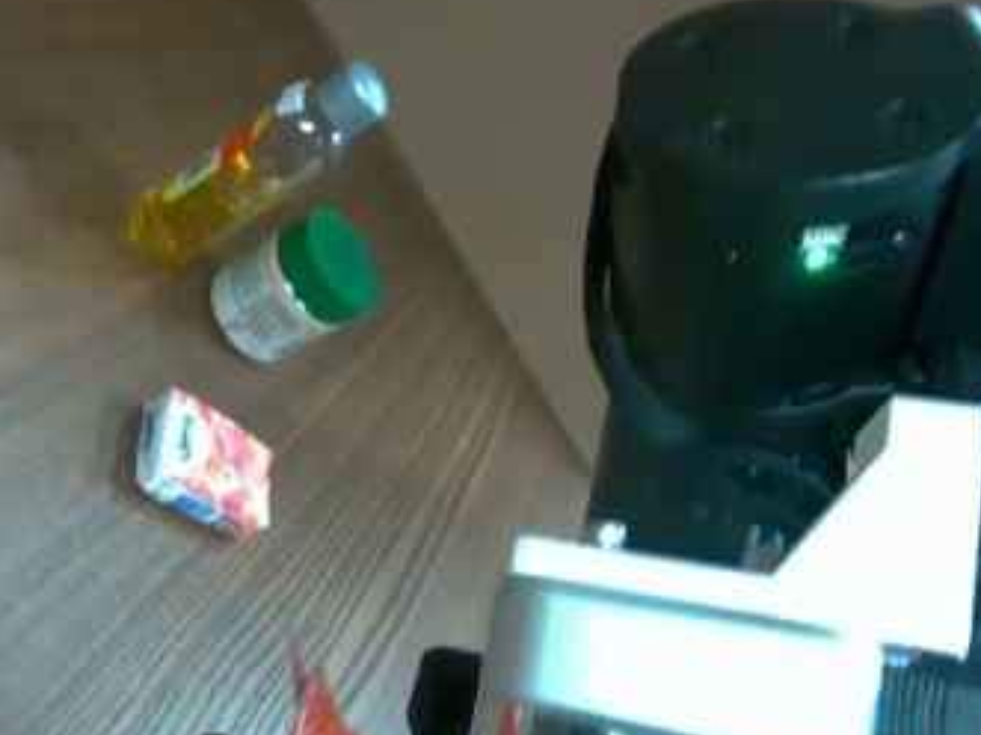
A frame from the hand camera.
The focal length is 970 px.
How about the jar, does it exceed 100 mm across? (yes/no)
No
The jar — real length, in millimetres?
Roughly 99 mm.
